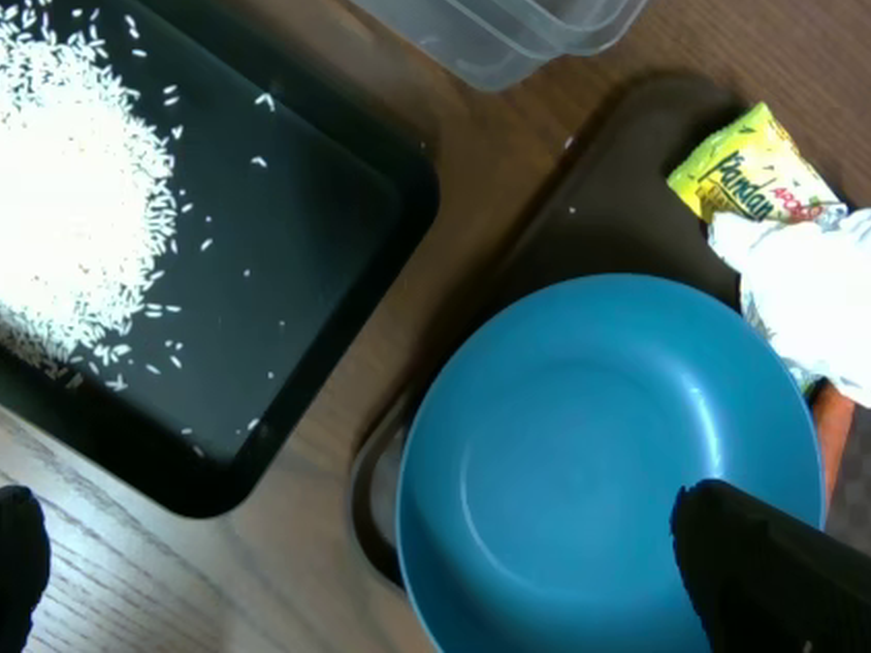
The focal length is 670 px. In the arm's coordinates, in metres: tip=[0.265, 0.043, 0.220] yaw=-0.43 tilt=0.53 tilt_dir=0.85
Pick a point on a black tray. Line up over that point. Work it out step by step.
Black tray: at (312, 222)
Going straight down, the gripper lands at: (273, 374)
Error right in the picture ≈ 0.017 m
Error up in the picture ≈ 0.073 m
Picture right, in the arm's axes = (cos(yaw), sin(yaw)) = (cos(-0.43), sin(-0.43)) = (0.909, -0.417)
Picture up, in the arm's axes = (-sin(yaw), cos(yaw)) = (0.417, 0.909)
Move = error right × picture right + error up × picture up = 0.017 × (0.909, -0.417) + 0.073 × (0.417, 0.909) = (0.046, 0.059) m
Goal = tip + move = (0.265, 0.043) + (0.046, 0.059) = (0.311, 0.102) m
Distance to move = √(0.046² + 0.059²) = 0.075 m
Lined up before moving (within 0.02 m)? 0.075 ≥ 0.02, so no
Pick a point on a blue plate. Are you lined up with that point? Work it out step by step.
Blue plate: at (614, 395)
Going straight down, the gripper lands at: (273, 374)
Error right in the picture ≈ 0.172 m
Error up in the picture ≈ -0.011 m
Picture right, in the arm's axes = (cos(yaw), sin(yaw)) = (cos(-0.43), sin(-0.43)) = (0.909, -0.417)
Picture up, in the arm's axes = (-sin(yaw), cos(yaw)) = (0.417, 0.909)
Move = error right × picture right + error up × picture up = 0.172 × (0.909, -0.417) + (-0.011) × (0.417, 0.909) = (0.152, -0.082) m
Goal = tip + move = (0.265, 0.043) + (0.152, -0.082) = (0.417, -0.039) m
Distance to move = √(0.152² + (-0.082)²) = 0.173 m
Lined up (within 0.02 m)? 0.173 ≥ 0.02, so no
